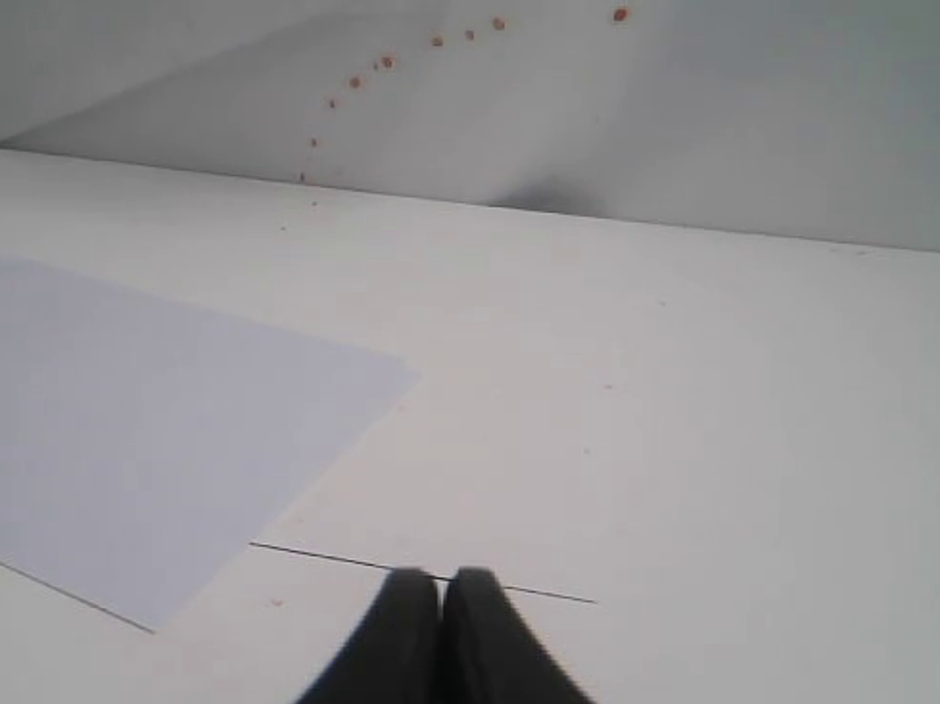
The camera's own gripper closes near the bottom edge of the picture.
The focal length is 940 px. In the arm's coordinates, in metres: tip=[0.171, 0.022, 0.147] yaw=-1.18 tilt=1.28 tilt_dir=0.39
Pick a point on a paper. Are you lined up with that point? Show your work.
Paper: at (85, 424)
Where the gripper would land if lowered vertically: below the picture
Offset right in the picture ≈ -0.160 m
Offset up in the picture ≈ 0.284 m
Picture right, in the arm's axes = (cos(yaw), sin(yaw)) = (cos(-1.18), sin(-1.18)) = (0.381, -0.925)
Picture up, in the arm's axes = (-sin(yaw), cos(yaw)) = (0.925, 0.381)
Move = offset right × picture right + offset up × picture up = -0.160 × (0.381, -0.925) + 0.284 × (0.925, 0.381) = (0.202, 0.256) m
Target = tip + move = (0.171, 0.022) + (0.202, 0.256) = (0.373, 0.278) m
Length of the move = √(0.202² + 0.256²) = 0.326 m
Lined up (within 0.02 m)? 0.326 ≥ 0.02, so no
